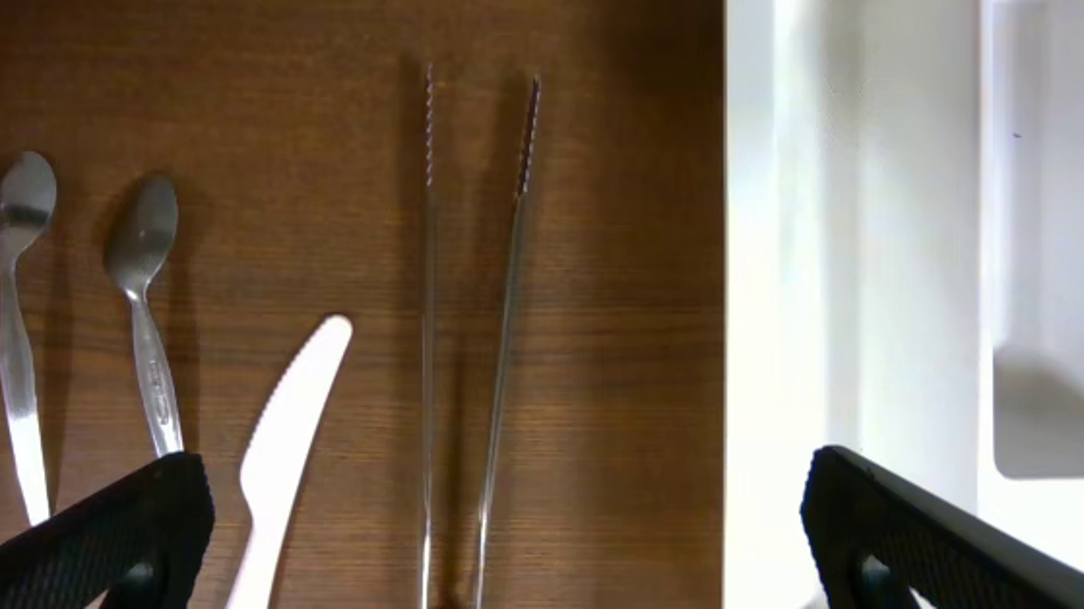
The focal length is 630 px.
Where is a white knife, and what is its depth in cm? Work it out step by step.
Pixel: (284, 435)
Edge pixels: (246, 450), (303, 468)
Span in pixels = √((303 - 246)² + (468 - 450)²) = 60 px
Physical span ≈ 2.2 cm
Depth = focal length · physical span / span in pixels = 630 · 2.2 / 60 = 23.1 cm
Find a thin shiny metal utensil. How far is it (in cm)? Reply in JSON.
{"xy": [12, 218], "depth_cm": 22.9}
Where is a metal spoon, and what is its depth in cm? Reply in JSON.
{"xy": [142, 239], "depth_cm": 23.3}
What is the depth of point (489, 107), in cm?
24.7
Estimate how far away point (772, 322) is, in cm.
20.3
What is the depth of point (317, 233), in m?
0.240
